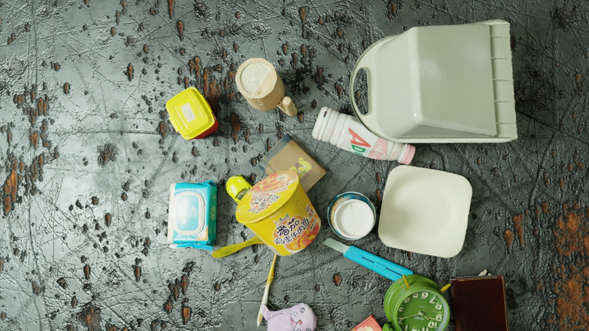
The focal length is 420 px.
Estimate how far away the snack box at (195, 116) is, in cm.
84.8
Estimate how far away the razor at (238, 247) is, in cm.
85.3
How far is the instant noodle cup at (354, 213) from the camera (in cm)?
79.2
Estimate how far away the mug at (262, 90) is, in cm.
82.4
